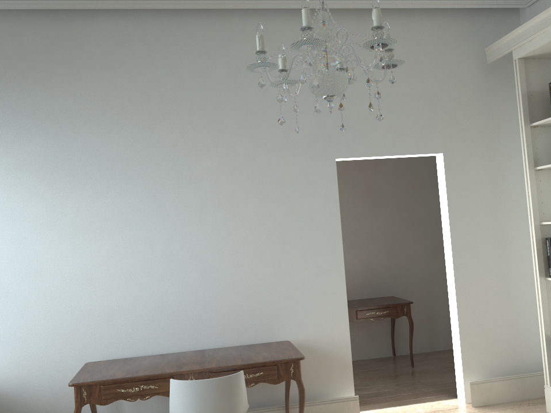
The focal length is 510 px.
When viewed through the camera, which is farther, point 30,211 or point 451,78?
point 451,78

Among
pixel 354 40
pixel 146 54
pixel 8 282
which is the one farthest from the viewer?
pixel 354 40

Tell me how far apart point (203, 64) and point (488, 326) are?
3.06 m

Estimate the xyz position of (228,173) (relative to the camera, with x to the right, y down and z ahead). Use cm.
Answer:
(-36, -25, 387)

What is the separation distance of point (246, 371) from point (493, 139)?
275cm

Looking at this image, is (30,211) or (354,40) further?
(354,40)

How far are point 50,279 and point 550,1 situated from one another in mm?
4315

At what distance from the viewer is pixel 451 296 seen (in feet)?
13.7

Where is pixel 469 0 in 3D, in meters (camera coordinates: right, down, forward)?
(1.58, -1.67, 4.17)

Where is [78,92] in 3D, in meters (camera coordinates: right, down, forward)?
(-1.44, -0.83, 3.72)

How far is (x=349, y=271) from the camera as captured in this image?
5655 millimetres

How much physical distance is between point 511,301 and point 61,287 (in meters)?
3.49

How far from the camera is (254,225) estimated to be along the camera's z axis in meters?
3.88

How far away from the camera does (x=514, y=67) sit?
390 cm

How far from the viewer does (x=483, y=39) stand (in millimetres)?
4294

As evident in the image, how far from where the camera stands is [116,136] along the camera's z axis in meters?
3.75

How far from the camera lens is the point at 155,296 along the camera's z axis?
12.2 feet

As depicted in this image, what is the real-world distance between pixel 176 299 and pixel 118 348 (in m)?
0.53

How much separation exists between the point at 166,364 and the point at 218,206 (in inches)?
46.7

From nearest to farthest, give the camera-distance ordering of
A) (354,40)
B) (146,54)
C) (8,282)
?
(8,282)
(146,54)
(354,40)

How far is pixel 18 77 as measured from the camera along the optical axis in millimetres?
3663

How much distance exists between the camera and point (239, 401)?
282 centimetres

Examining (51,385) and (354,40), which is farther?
(354,40)
